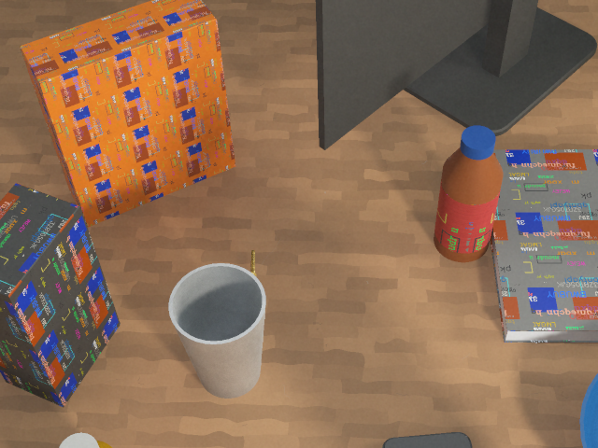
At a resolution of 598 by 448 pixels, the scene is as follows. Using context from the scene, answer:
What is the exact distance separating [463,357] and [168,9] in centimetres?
42.1

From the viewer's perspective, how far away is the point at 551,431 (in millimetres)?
795

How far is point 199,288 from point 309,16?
0.496m

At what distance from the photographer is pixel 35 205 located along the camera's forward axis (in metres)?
0.742

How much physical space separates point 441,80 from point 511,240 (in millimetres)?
247

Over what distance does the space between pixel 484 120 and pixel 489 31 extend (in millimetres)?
102

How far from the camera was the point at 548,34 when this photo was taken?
110.7 centimetres

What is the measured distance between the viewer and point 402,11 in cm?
87.4

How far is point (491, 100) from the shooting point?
1039 mm

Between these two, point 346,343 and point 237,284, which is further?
point 346,343

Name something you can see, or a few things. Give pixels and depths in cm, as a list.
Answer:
- bottle (468, 197): 83.5 cm

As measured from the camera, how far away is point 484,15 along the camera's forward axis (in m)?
1.007

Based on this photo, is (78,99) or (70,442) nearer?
(70,442)

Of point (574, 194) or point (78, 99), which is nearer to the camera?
point (78, 99)

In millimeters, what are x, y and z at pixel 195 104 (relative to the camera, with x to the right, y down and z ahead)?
(-102, -118, 907)

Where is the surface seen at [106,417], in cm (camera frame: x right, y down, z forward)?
(-17.0, 17.2, 81.7)

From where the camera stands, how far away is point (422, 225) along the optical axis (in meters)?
0.942

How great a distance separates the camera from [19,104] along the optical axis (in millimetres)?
1076
